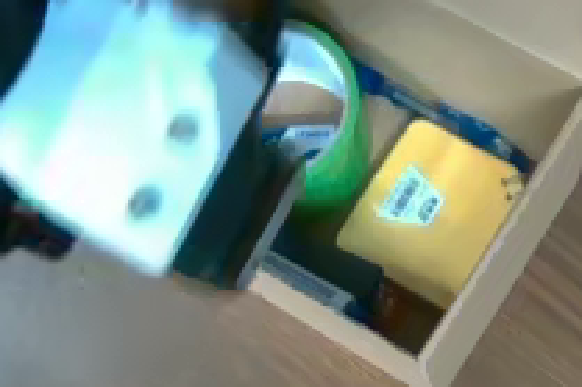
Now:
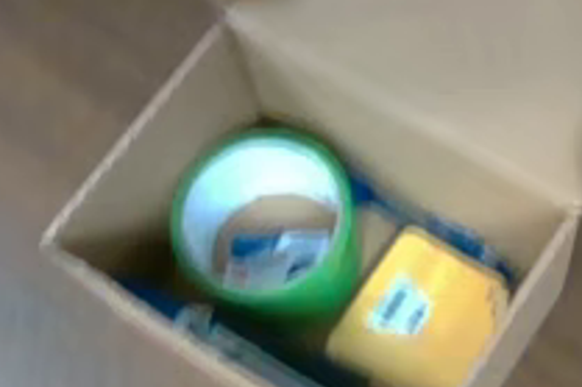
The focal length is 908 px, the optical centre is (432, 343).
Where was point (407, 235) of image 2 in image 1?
[416, 126]
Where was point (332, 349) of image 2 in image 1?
[342, 243]
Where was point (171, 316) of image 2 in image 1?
hidden
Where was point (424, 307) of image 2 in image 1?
[436, 197]
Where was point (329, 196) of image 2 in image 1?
[336, 84]
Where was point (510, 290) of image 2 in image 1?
[525, 176]
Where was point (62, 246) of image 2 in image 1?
hidden
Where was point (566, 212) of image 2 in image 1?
out of view
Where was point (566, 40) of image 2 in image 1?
out of view
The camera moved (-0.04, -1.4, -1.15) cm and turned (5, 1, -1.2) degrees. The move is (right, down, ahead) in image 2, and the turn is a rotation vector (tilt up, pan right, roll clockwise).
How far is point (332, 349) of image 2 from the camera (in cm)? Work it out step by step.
Match in image 1: (342, 243)
Lens distortion: small
Without the rotation = (342, 243) rotated by (-5, -1, 1.2) degrees = (328, 321)
Shift in y = 321 - 349 = -28 px
Pixels from centre = 321 - 343 = -22 px
Depth = (focal length * move down - pixels from centre * move ahead) / shift = (908 * (-1.4) - (-22) * (-1.15)) / (-28) = (-1271.2 - 25.3) / (-28) = -1296.5 / (-28) = 46.3 cm
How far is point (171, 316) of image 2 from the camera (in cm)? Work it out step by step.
Match in image 1: hidden, so can't triangulate
Depth: about 46.2 cm
